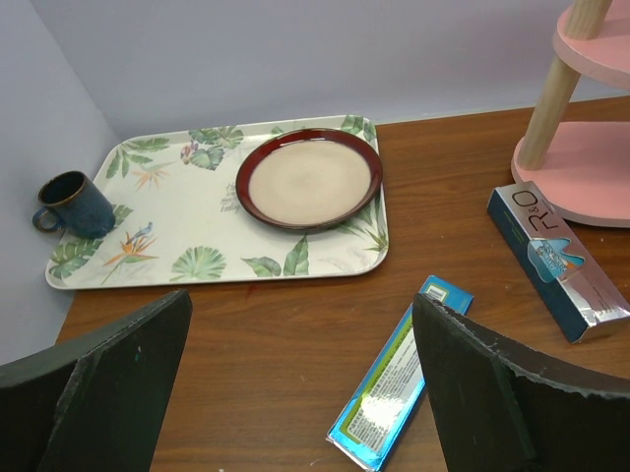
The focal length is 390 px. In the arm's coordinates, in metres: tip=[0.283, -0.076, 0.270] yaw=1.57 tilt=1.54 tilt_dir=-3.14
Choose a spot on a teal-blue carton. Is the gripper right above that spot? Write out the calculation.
Teal-blue carton: at (366, 430)
Where the gripper would land: (344, 436)
Gap right in the picture: about 0.018 m
Gap up in the picture: about 0.004 m
Picture right, in the arm's axes = (cos(yaw), sin(yaw)) = (cos(1.57), sin(1.57)) = (0.001, 1.000)
Picture up, in the arm's axes = (-sin(yaw), cos(yaw)) = (-1.000, 0.001)
Move = gap right * picture right + gap up * picture up = 0.018 * (0.001, 1.000) + 0.004 * (-1.000, 0.001) = (-0.004, 0.018) m
New position = tip + move = (0.283, -0.076) + (-0.004, 0.018) = (0.279, -0.058) m
Length of the move = sqrt((-0.004)^2 + 0.018^2) = 0.018 m
Lined up (within 0.02 m)? 0.018 < 0.02, so yes
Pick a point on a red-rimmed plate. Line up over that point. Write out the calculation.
Red-rimmed plate: at (309, 179)
Where the gripper would land: (344, 436)
Gap right in the picture: about -0.035 m
Gap up in the picture: about 0.337 m
Picture right, in the arm's axes = (cos(yaw), sin(yaw)) = (cos(1.57), sin(1.57)) = (0.001, 1.000)
Picture up, in the arm's axes = (-sin(yaw), cos(yaw)) = (-1.000, 0.001)
Move = gap right * picture right + gap up * picture up = -0.035 * (0.001, 1.000) + 0.337 * (-1.000, 0.001) = (-0.337, -0.035) m
New position = tip + move = (0.283, -0.076) + (-0.337, -0.035) = (-0.054, -0.111) m
Length of the move = sqrt((-0.337)^2 + (-0.035)^2) = 0.339 m
Lined up before moving (within 0.02 m)? 0.339 >= 0.02, so no
